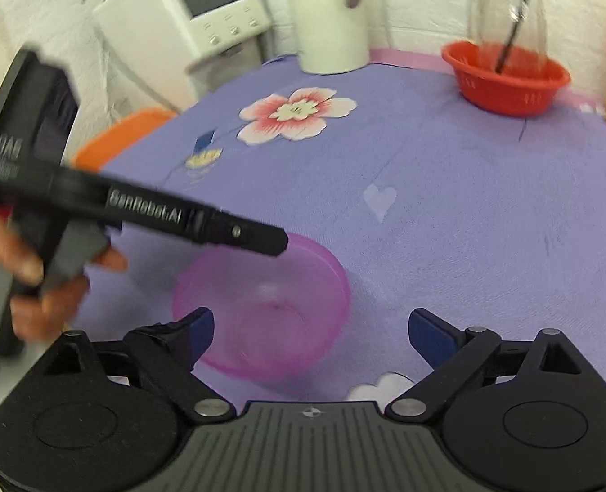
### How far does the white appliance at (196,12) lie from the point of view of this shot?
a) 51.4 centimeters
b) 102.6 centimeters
a) 51.4 centimeters

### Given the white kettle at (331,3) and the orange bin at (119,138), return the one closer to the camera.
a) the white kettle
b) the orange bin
a) the white kettle

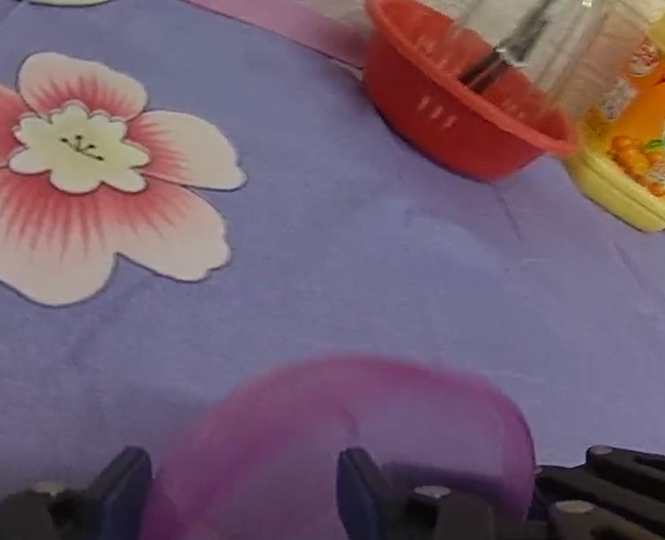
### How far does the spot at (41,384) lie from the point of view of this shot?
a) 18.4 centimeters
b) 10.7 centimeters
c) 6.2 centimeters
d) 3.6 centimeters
a) 18.4 centimeters

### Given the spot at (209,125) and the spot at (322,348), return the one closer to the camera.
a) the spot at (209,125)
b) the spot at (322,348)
b) the spot at (322,348)

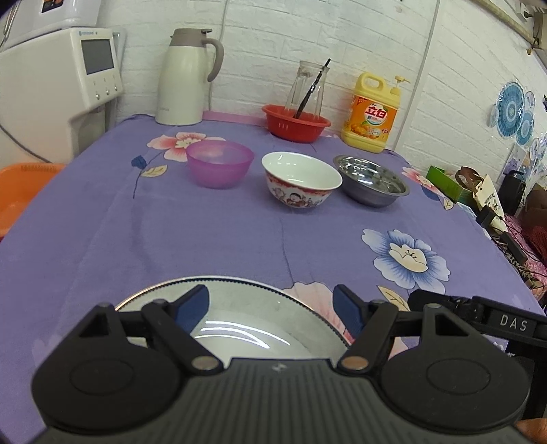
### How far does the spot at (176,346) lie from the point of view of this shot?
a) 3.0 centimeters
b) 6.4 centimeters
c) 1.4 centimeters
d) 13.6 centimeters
b) 6.4 centimeters

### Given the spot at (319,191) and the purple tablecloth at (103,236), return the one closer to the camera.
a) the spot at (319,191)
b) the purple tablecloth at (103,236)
b) the purple tablecloth at (103,236)

